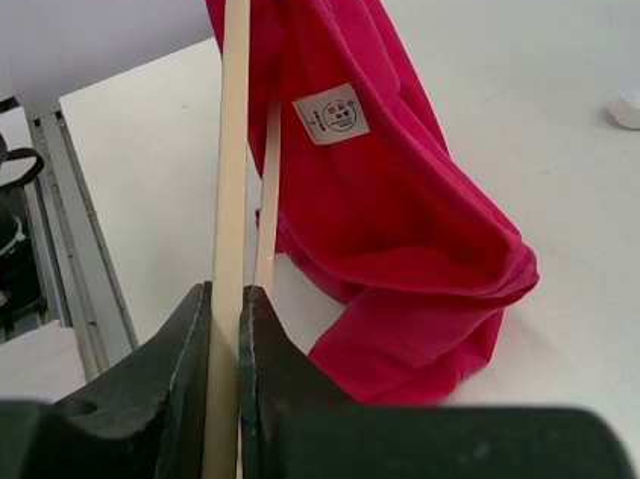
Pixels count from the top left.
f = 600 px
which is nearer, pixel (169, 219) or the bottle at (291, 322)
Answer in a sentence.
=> I don't see any bottle in this image.
So how far away from us is the shirt at (376, 193) in this picture? Measure in centimetres. A rough figure will do. Answer in a sentence.
=> Along the camera's viewing axis, the shirt at (376, 193) is 26cm out.
